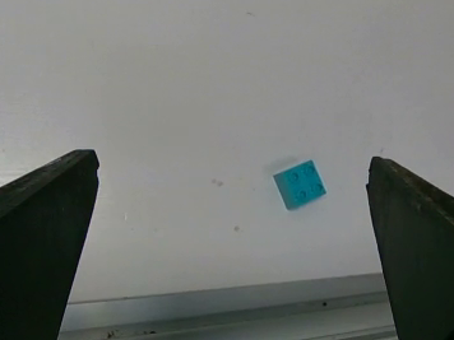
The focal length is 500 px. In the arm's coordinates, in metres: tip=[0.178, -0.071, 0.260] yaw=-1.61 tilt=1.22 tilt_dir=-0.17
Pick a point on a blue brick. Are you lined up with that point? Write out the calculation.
Blue brick: pixel (299, 185)
Spot straight below the gripper: (124, 229)
Gap right in the picture ≈ 0.136 m
Gap up in the picture ≈ 0.039 m
Picture right, in the arm's axes = (cos(yaw), sin(yaw)) = (cos(-1.61), sin(-1.61)) = (-0.039, -0.999)
Picture up, in the arm's axes = (-sin(yaw), cos(yaw)) = (0.999, -0.039)
Move = gap right × picture right + gap up × picture up = 0.136 × (-0.039, -0.999) + 0.039 × (0.999, -0.039) = (0.034, -0.137) m
Goal = tip + move = (0.178, -0.071) + (0.034, -0.137) = (0.212, -0.208) m
Distance to move = √(0.034² + (-0.137)²) = 0.141 m
Lined up (within 0.02 m)? 0.141 ≥ 0.02, so no
